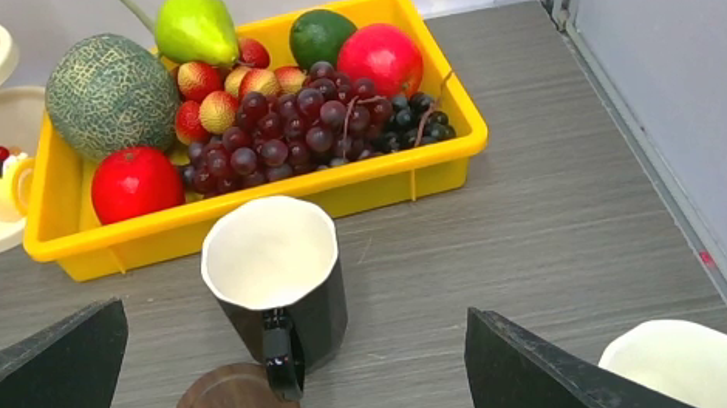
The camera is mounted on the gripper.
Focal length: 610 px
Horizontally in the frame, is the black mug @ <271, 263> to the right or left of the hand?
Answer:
left
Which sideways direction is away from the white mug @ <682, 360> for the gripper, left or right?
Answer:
left
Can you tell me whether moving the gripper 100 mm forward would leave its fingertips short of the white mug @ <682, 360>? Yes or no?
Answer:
no
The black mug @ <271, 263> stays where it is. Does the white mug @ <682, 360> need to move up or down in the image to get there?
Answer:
up
